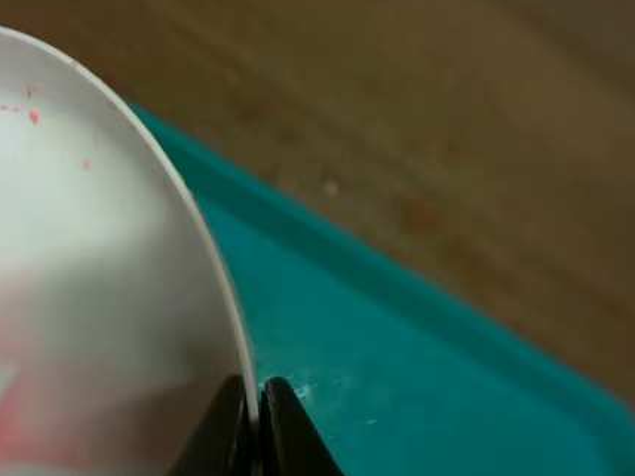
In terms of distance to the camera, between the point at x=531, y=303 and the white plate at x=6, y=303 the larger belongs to the point at x=531, y=303.
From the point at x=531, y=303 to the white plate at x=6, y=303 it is 24.2cm.
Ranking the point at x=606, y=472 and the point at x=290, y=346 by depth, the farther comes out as the point at x=606, y=472.
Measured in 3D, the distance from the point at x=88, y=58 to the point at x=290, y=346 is 16.6cm.
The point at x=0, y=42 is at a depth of 11.0cm.
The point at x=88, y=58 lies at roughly 21.8cm from the camera.
